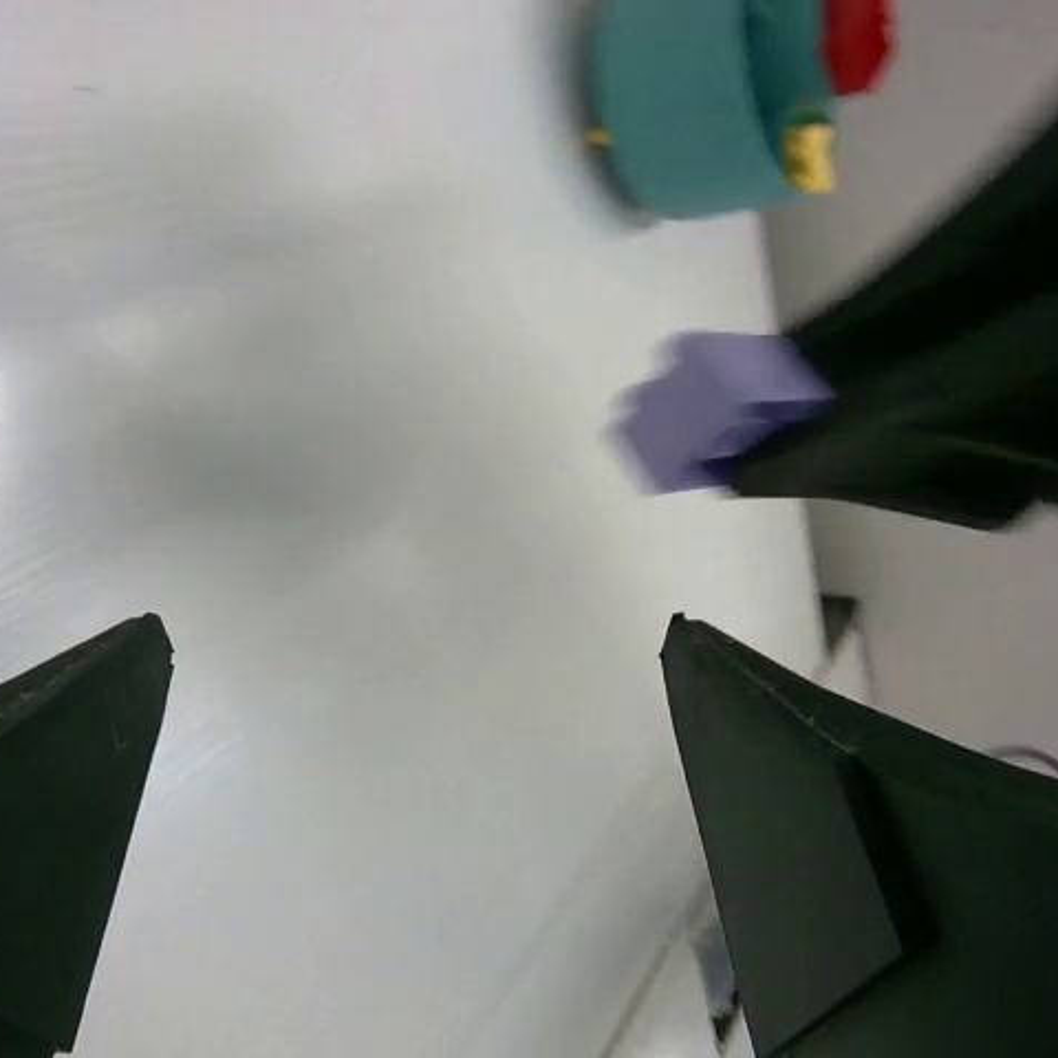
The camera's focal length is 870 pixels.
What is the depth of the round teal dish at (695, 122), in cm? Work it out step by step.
Actual size ≈ 12.5 cm
Edge pixels: (591, 109), (832, 109)
Apparent size = 832 - 591 = 241 px
Distance from the camera = focal length × actual size / apparent size = 870 × 12.5 / 241 = 45.1 cm
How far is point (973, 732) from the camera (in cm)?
81.6
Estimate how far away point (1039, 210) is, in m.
0.180
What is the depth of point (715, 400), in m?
0.185
